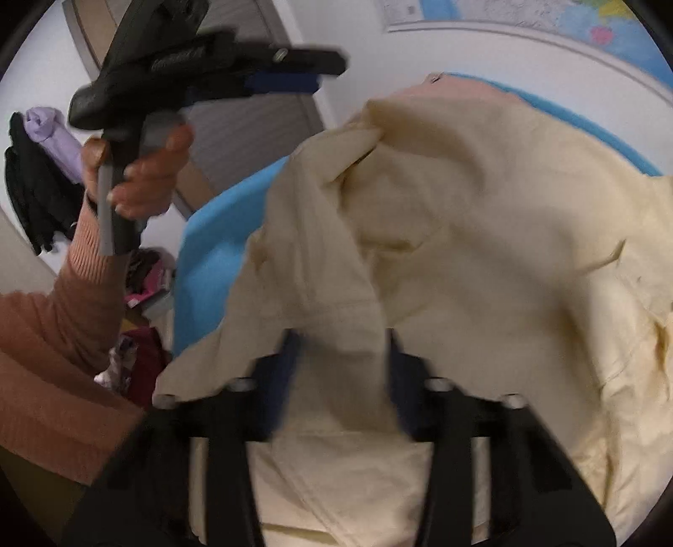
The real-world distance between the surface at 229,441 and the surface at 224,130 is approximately 47.5 inches.
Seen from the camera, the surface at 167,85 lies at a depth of 3.2 inches.
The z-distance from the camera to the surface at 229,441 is 1.9 inches.
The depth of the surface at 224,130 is 36.5 inches.
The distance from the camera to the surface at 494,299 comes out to 4.6 inches.
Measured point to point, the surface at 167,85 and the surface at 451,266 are 7.0 inches apart.
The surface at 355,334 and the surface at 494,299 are 3.1 inches apart.
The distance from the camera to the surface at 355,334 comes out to 4.0 inches.
